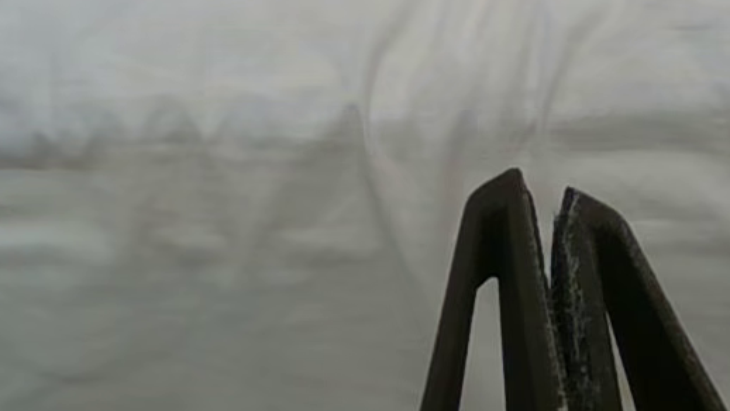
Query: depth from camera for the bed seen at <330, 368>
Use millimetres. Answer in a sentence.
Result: The z-distance from the camera to the bed seen at <330, 368> is 413 mm.
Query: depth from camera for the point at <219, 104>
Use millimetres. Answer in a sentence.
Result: The z-distance from the camera to the point at <219, 104> is 365 mm.
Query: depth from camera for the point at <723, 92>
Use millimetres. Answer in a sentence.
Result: The z-distance from the camera to the point at <723, 92> is 340 mm.
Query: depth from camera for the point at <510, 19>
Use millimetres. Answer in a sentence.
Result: The z-distance from the camera to the point at <510, 19> is 360 mm.
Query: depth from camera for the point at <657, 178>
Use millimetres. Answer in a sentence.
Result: The z-distance from the camera to the point at <657, 178> is 352 mm.
